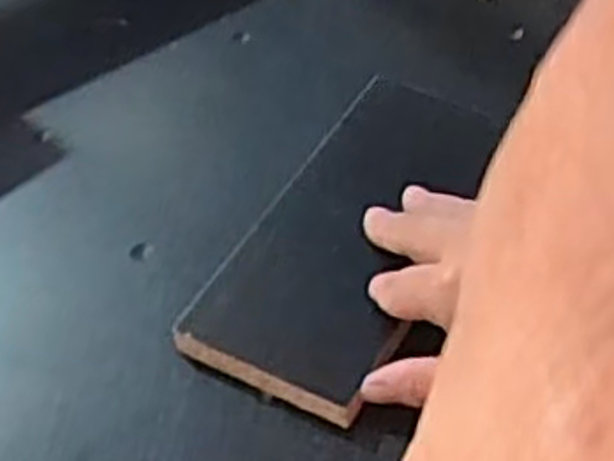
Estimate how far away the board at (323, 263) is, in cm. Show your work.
Endpoints: (438, 96), (255, 390)
True size ≈ 17.3 cm
Size in the image = √((438 - 255)² + (390 - 96)²) = 346 px
Focal length ≈ 1110 px
Distance = focal length · true size / size in the image = 1110 · 17.3 / 346 = 55.5 cm
